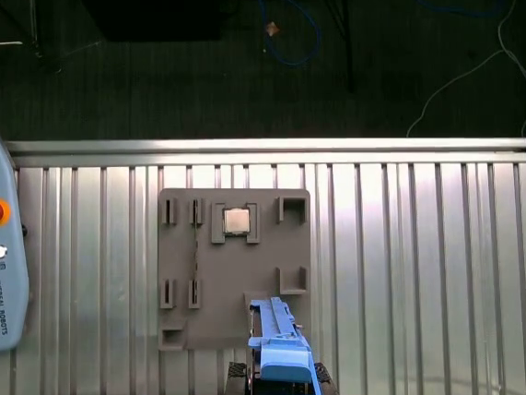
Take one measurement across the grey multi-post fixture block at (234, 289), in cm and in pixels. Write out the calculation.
Actual span ~ 21.4 cm
Opposite edges: (234, 189), (234, 347)
Span in the image = 347 - 189 = 158 px
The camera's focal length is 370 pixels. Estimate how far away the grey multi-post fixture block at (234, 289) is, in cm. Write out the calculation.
Depth = focal length * actual span / span in the image = 370 * 21.4 / 158 = 50.1 cm
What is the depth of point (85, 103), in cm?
133.0
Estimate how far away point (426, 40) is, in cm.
141.7
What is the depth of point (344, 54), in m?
1.392
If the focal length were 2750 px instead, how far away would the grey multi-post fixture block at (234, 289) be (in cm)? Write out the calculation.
Depth = focal length * actual span / span in the image = 2750 * 21.4 / 158 = 372.5 cm
